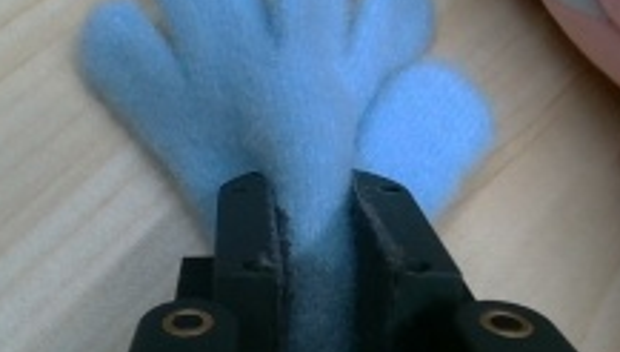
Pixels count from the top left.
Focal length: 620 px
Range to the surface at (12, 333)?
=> 4.1 inches
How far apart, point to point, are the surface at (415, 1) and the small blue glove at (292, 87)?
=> 1.7 inches
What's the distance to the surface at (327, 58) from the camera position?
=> 4.3 inches
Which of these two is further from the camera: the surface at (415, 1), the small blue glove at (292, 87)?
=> The surface at (415, 1)
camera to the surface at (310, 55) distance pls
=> 4.2 inches
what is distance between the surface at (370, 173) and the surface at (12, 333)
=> 2.7 inches
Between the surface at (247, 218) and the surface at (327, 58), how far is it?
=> 1.5 inches
